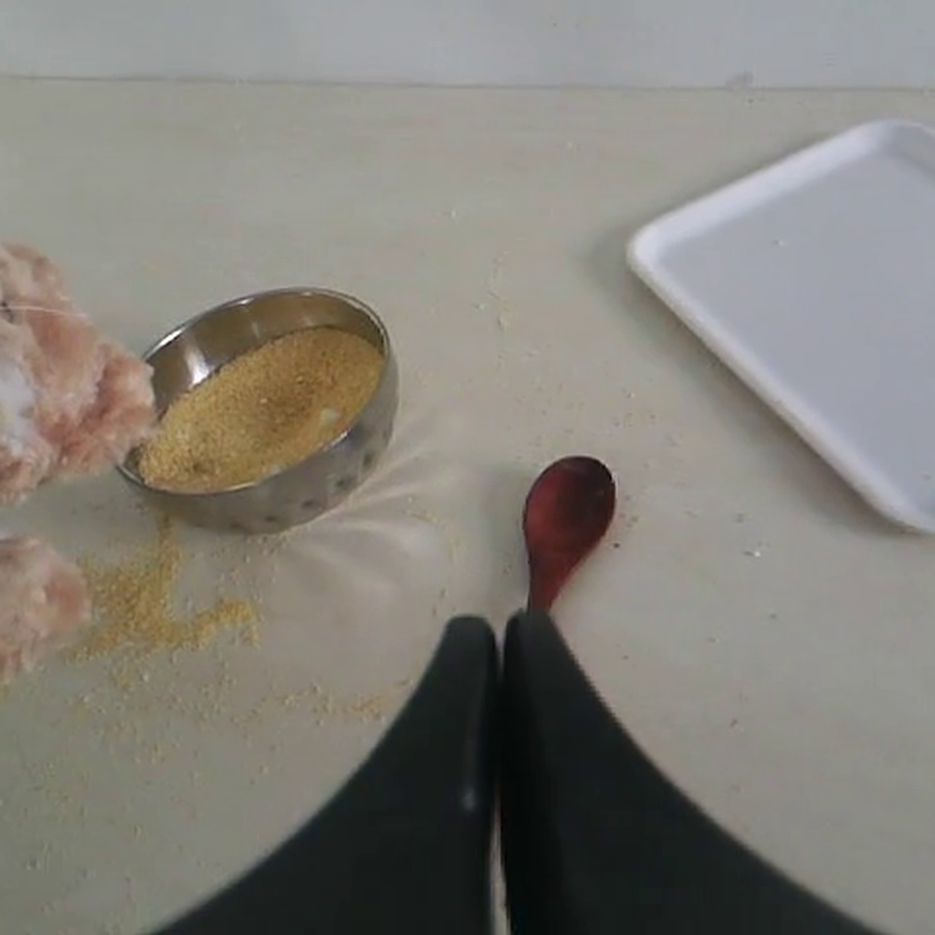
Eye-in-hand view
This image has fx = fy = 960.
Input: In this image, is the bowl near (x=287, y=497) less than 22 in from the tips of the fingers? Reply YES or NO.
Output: YES
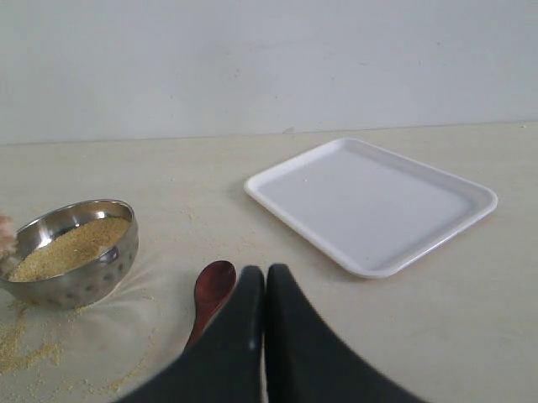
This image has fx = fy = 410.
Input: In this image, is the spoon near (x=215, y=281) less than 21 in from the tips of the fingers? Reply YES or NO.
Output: YES
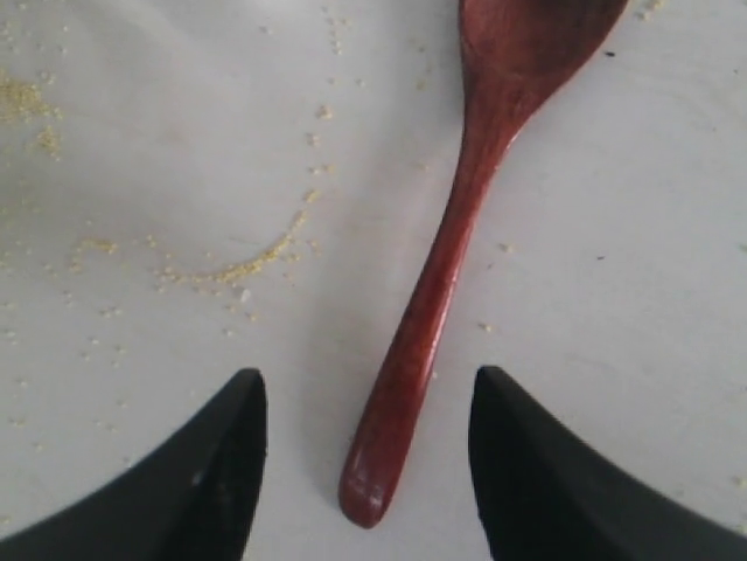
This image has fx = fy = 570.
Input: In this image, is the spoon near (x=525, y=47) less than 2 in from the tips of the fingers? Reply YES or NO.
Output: NO
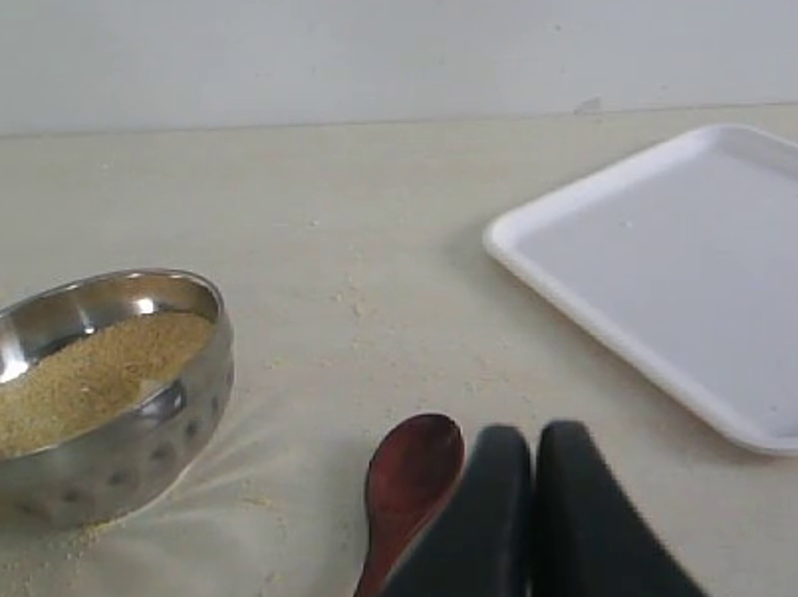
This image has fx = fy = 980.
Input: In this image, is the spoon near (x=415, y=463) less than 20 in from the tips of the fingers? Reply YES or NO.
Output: YES
